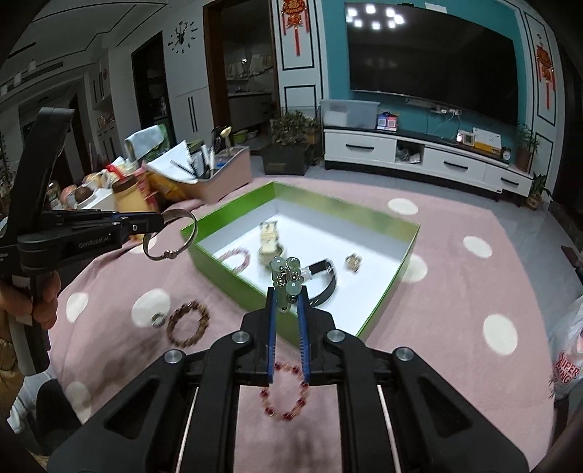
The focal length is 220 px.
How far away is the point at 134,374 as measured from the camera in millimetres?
184

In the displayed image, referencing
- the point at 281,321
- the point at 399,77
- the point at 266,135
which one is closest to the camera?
the point at 281,321

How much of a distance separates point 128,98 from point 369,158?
3.69 metres

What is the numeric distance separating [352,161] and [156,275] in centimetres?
175.8

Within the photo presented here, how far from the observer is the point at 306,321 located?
0.283ft

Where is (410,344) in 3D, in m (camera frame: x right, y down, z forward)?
(0.139, 0.123, 0.206)

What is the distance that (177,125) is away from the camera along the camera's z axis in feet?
8.56

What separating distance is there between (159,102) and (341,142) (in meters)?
3.58

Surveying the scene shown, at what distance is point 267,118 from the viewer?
11.817 feet

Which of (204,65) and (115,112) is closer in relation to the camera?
(204,65)

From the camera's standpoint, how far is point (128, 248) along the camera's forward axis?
1.279 feet

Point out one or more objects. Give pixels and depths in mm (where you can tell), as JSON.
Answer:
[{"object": "pale green bead bracelet", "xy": [288, 273]}, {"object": "small silver ring", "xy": [159, 319]}, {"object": "pink bracelet", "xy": [237, 258]}, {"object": "brown bead bracelet", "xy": [188, 322]}, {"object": "red bead bracelet", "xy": [286, 393]}, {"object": "small brooch", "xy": [352, 262], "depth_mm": 307}]

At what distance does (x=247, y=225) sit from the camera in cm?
40.5

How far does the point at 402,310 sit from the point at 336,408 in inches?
5.76

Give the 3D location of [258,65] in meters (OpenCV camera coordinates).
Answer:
(-0.548, -3.112, 3.187)

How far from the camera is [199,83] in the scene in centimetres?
212.1

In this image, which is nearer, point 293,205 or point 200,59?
point 293,205

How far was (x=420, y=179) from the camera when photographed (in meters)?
1.60
